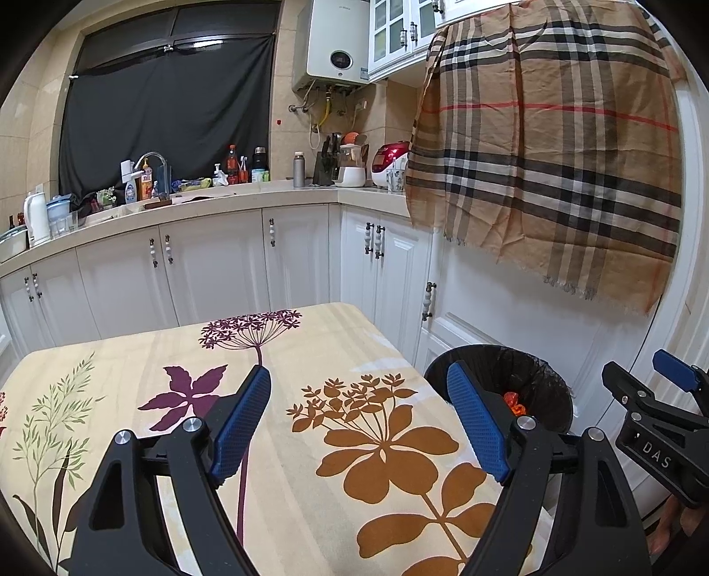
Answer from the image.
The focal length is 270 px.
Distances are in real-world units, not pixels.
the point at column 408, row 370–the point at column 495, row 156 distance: 433 mm
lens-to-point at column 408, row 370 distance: 326 mm
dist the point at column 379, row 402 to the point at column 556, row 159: 465 mm
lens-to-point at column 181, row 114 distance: 1085 mm
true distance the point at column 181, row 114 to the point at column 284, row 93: 653 mm
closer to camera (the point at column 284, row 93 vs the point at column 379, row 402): the point at column 379, row 402
